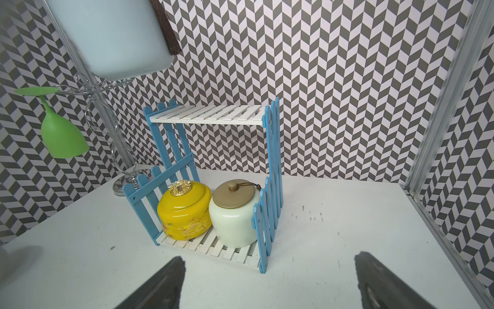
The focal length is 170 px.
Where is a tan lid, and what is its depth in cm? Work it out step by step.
Pixel: (232, 195)
Edge pixels: (212, 200), (255, 188)
Span in pixels = √((255 − 212)² + (200 − 188)²) = 45 px
Actual span ≈ 9.9 cm
Depth = focal length × actual span / span in pixels = 170 × 9.9 / 45 = 37.4 cm
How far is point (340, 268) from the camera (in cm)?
36.3
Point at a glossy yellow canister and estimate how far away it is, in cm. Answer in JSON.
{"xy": [184, 202], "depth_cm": 39.5}
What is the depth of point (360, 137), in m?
0.549
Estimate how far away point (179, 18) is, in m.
0.502
